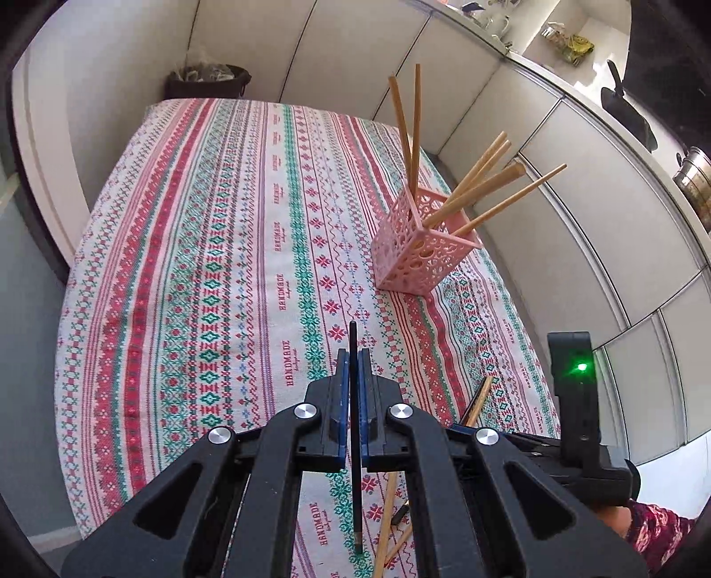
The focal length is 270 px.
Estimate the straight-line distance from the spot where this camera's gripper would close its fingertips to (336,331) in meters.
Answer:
0.124

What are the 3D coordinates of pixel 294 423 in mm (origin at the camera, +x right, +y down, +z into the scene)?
(-18, 39, 73)

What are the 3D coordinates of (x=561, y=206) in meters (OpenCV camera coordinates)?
(0.661, -0.273, 0.667)

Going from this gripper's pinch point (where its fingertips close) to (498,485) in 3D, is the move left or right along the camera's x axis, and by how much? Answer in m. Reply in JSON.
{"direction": "right", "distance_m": 0.034}

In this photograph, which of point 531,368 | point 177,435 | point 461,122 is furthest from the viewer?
point 461,122

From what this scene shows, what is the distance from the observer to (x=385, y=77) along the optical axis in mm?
813

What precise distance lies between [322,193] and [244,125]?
201 millimetres

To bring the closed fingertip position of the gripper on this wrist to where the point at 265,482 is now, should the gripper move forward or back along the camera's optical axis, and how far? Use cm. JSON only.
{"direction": "back", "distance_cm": 8.1}

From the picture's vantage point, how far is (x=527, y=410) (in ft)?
0.940

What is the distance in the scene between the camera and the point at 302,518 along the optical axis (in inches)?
5.95

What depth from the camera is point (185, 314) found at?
20.4cm

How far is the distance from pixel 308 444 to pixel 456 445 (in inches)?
1.73

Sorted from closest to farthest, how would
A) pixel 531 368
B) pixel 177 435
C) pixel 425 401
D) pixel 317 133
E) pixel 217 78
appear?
pixel 177 435 → pixel 425 401 → pixel 531 368 → pixel 317 133 → pixel 217 78

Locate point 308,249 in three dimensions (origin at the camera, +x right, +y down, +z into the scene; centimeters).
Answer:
(-5.1, -4.5, 29.5)

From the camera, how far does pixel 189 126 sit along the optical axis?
1.062 ft

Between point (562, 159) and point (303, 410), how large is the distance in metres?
1.004

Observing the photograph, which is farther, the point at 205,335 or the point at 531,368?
the point at 531,368

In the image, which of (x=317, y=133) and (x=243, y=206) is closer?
(x=243, y=206)

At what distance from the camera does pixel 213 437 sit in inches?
2.48

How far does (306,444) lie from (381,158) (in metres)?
0.503

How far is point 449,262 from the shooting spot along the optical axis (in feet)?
0.883

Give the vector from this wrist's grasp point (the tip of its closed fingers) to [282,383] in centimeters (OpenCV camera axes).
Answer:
(-5.9, 4.0, 7.8)

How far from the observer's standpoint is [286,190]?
0.326 metres

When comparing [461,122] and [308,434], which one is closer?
[308,434]

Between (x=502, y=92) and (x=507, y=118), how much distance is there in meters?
0.139

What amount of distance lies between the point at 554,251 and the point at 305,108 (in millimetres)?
823

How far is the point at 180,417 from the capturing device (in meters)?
0.159
